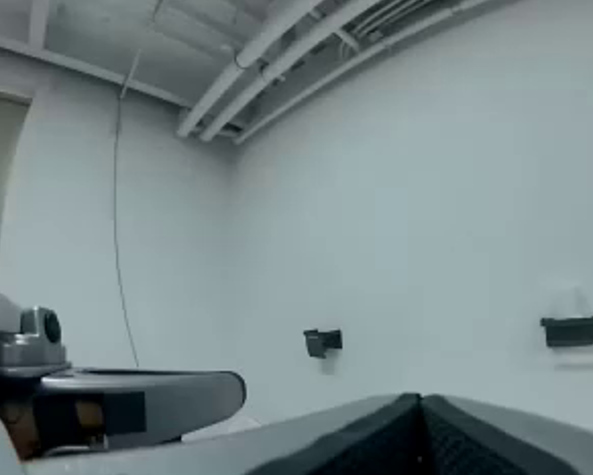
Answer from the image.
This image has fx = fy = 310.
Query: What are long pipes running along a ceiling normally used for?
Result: Carrying water, air or cables
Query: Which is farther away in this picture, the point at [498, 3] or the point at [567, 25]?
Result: The point at [498, 3]
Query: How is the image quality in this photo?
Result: The picture is a bit soft and grainy, with a cool, dull tint.
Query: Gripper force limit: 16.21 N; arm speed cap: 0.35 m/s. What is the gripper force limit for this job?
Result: 16.21 N
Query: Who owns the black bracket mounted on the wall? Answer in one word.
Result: Unknown
